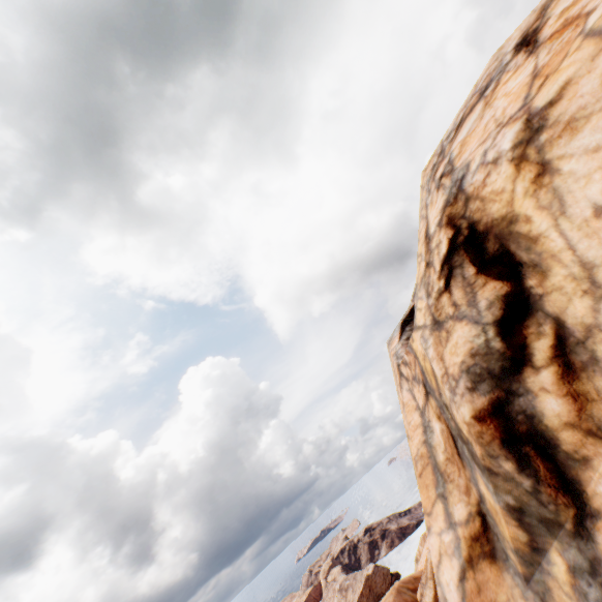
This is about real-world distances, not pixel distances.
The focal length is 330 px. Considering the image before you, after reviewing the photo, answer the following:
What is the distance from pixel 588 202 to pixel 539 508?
3.19m

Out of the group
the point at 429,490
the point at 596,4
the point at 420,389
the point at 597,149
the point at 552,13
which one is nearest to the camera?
the point at 597,149

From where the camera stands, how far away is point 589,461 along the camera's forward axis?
310cm

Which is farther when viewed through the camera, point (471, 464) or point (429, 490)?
point (429, 490)

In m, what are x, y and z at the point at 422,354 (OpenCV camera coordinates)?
(2.10, 0.90, 5.53)

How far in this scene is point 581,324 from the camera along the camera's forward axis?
10.7ft

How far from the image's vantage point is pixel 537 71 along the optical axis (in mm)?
4065

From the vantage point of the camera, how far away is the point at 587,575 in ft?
9.80

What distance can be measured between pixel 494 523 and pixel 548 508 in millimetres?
876

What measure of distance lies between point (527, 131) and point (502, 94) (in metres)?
1.25

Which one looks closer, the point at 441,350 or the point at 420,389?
the point at 441,350

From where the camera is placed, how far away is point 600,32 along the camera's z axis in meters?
3.22

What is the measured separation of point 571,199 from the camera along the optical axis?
338cm

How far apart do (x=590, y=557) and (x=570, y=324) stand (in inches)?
85.0

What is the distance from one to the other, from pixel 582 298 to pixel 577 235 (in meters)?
0.64

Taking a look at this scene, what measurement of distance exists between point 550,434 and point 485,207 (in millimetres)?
2936

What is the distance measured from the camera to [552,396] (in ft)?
11.2

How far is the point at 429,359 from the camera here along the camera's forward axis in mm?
5149

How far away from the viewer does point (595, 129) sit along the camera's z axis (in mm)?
3202

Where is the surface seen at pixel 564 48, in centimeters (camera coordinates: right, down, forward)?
(304, -288, 374)

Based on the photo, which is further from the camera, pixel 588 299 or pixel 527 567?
pixel 527 567

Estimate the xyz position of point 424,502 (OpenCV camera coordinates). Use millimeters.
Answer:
(2109, 3348, 5436)

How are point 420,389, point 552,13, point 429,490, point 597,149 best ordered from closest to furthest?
point 597,149
point 552,13
point 429,490
point 420,389
